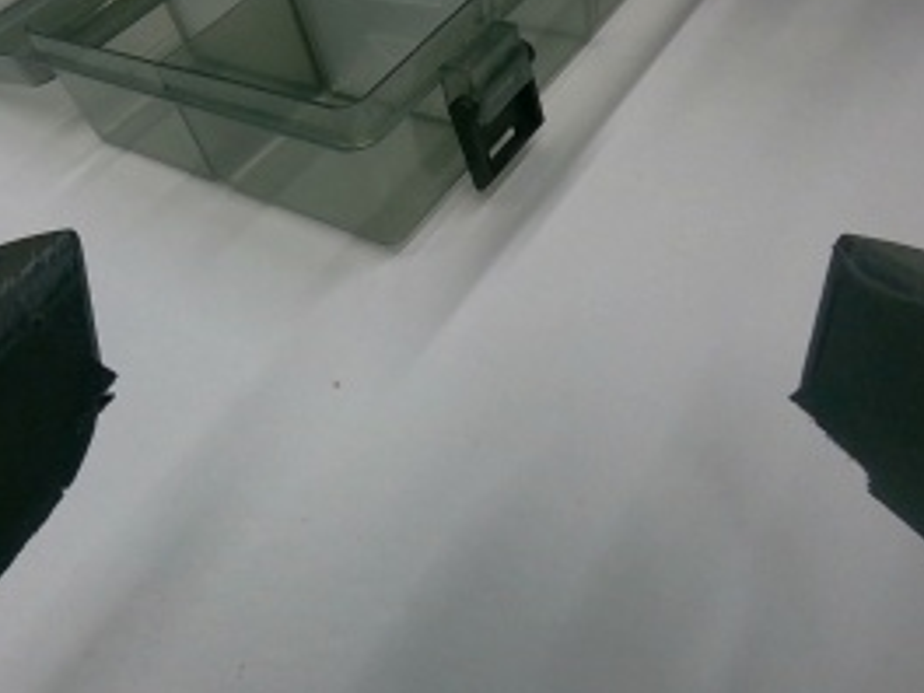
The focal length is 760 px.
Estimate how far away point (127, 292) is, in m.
0.19
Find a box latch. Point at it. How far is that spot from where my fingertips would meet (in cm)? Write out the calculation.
Where the fingertips would meet: at (467, 337), depth ≈ 11.2 cm
Box latch: at (488, 78), depth ≈ 16.8 cm
Forward = object depth - fingertip depth = 16.8 - 11.2 = 5.6 cm
Right of the fingertips ≈ 1.0 cm
Down from the fingertips ≈ -5.4 cm
Straight-line distance = √(forward² + right² + down²) = √(5.6² + 1.0² + (-5.4)²) = 7.8 cm
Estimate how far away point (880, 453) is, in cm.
7.5
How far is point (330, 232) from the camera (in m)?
0.19
